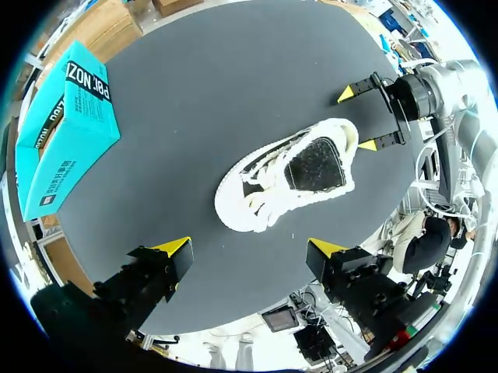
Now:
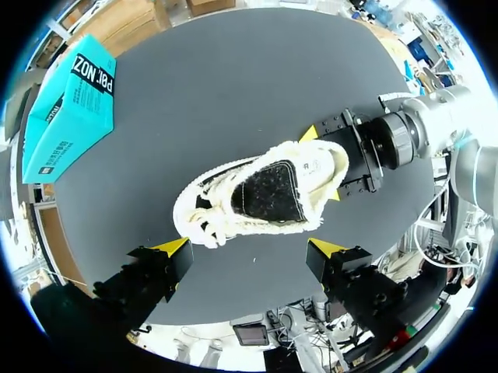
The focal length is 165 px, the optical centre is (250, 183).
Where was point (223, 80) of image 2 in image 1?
[233, 72]
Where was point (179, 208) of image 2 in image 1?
[223, 199]
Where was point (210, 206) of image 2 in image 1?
[262, 189]
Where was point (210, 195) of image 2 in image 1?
[260, 179]
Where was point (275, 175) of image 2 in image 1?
[318, 150]
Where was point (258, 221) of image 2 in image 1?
[307, 193]
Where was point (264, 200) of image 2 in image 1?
[313, 172]
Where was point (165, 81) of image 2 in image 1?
[170, 80]
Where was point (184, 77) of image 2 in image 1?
[190, 73]
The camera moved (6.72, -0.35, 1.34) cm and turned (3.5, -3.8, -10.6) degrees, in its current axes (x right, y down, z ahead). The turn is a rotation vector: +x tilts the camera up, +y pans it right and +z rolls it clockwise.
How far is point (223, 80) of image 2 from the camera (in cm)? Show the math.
In image 1: (233, 72)
Lens distortion: too large to triangulate
Depth by eye ≈ 24.3 cm
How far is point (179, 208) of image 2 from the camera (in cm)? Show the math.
In image 1: (223, 199)
Lens distortion: too large to triangulate
Depth by eye ≈ 20.4 cm
